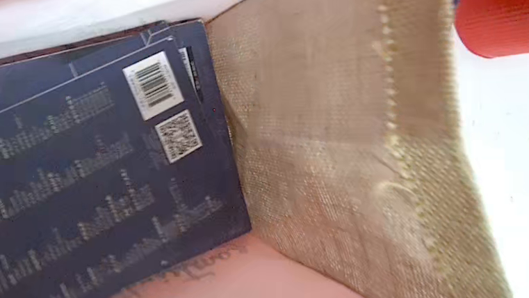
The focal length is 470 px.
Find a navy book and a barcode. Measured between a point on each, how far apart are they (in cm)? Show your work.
Navy book: at (51, 172), depth ≈ 28.6 cm
Barcode: at (149, 76), depth ≈ 30.5 cm
Gap in the image plane ≈ 8.0 cm
Depth gap = 30.5 - 28.6 = 1.9 cm
Straight-line distance = √(gap in the image plane² + depth gap²) = √(8.0² + 1.9²) = 8.2 cm
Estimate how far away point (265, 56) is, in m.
0.27
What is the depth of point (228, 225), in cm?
33.0
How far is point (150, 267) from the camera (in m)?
0.31
